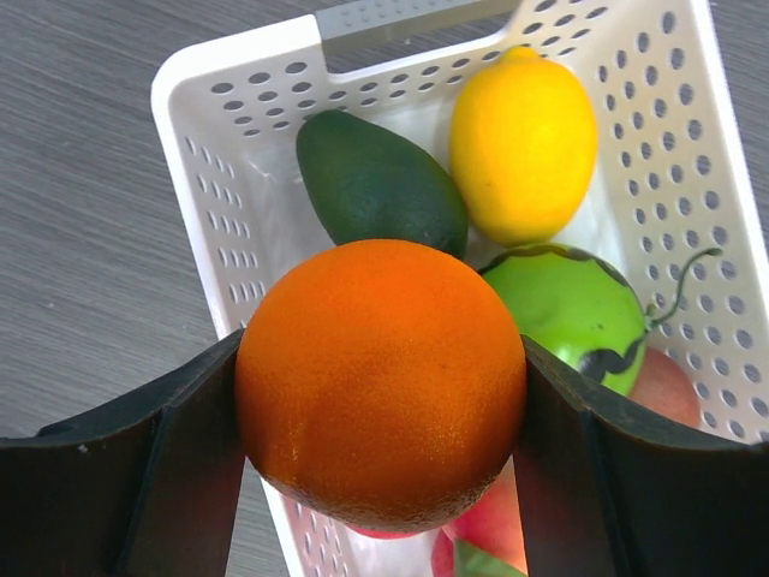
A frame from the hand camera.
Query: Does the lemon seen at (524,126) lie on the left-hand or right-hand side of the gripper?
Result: right
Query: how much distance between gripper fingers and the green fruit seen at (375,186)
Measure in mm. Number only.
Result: 78
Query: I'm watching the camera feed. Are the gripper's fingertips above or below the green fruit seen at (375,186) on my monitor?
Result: below
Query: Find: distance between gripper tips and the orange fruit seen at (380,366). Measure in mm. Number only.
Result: 50
